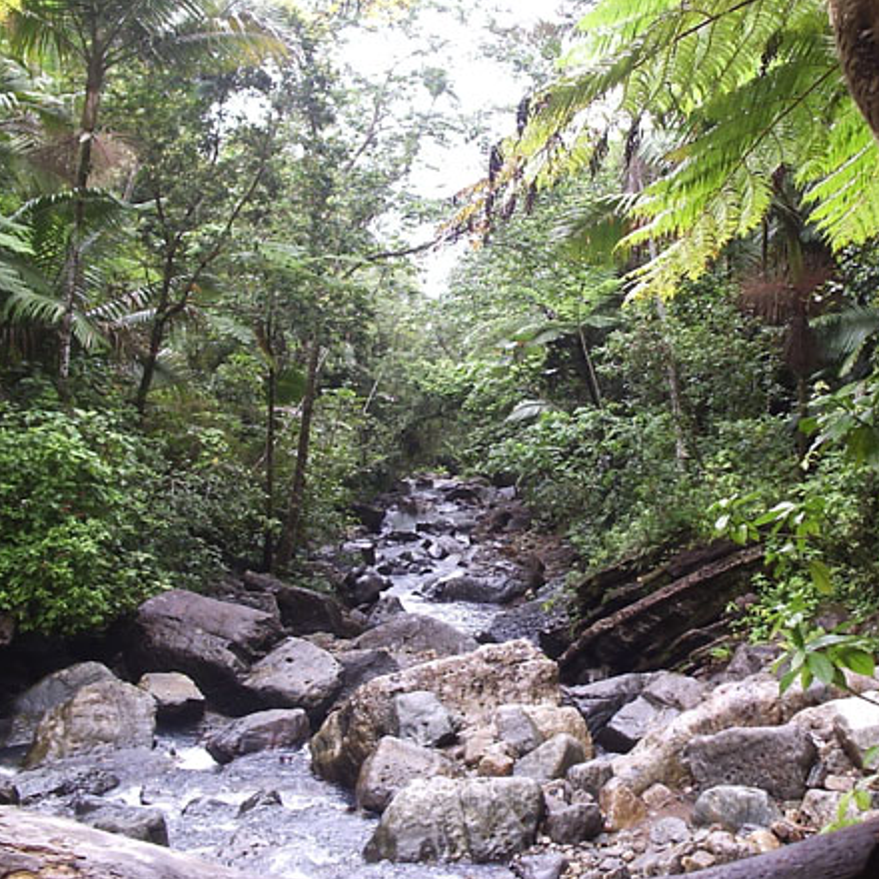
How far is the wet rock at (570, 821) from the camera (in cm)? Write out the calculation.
Opposite edges: (543, 823), (603, 823)
Real size ≈ 31.5 cm
Size in pixels = 603 - 543 = 60 px
Focal length ≈ 900 px
Distance from the camera = focal length × real size / size in pixels = 900 × 31.5 / 60 = 472.5 cm
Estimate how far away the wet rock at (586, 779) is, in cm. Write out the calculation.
Opposite edges: (565, 776), (613, 776)
Real size ≈ 27.9 cm
Size in pixels = 613 - 565 = 48 px
Distance from the camera = focal length × real size / size in pixels = 900 × 27.9 / 48 = 523.1 cm
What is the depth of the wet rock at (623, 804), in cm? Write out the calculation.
Opposite edges: (617, 778), (617, 831)
Real size ≈ 28.8 cm
Size in pixels = 831 - 778 = 53 px
Distance from the camera = focal length × real size / size in pixels = 900 × 28.8 / 53 = 489.1 cm
